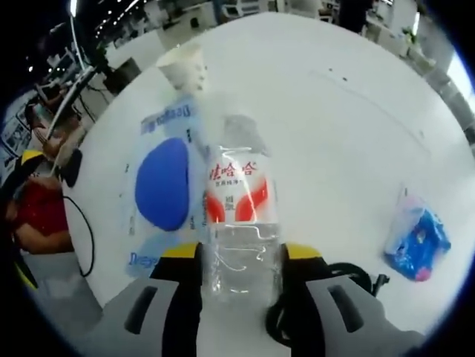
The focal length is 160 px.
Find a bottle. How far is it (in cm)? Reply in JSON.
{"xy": [243, 251], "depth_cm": 8.4}
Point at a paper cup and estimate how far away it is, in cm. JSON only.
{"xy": [182, 66], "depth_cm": 15.6}
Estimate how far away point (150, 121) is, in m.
0.198
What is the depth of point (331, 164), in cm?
15.1
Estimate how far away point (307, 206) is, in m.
0.140
